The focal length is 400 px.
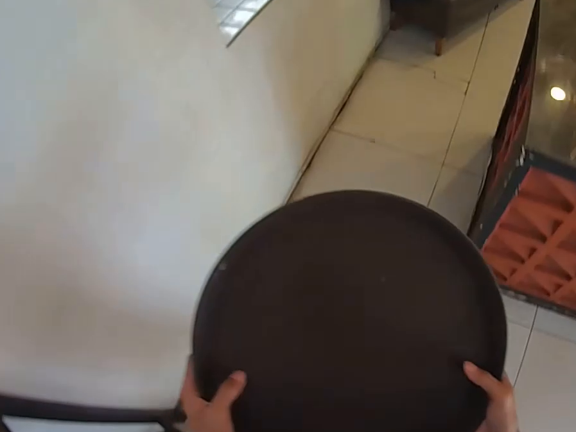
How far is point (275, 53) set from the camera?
1251mm

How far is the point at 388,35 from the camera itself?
2.128m

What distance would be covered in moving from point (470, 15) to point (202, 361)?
7.431 feet

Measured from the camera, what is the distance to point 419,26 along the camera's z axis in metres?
2.070

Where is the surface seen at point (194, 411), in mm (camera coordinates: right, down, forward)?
(-106, 214, 387)

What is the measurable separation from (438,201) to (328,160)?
0.563 meters

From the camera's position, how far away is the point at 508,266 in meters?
1.293

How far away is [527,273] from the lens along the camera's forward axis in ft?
4.117

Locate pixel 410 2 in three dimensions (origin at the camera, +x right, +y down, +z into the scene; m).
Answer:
(0.647, -1.169, 1.843)

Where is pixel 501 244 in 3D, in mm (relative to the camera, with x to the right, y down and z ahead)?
(718, 103, 1192)

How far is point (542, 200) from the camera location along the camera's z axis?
0.874m

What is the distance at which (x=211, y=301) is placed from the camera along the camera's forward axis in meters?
0.411

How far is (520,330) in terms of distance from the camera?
1.329 meters

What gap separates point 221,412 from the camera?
37.4 cm
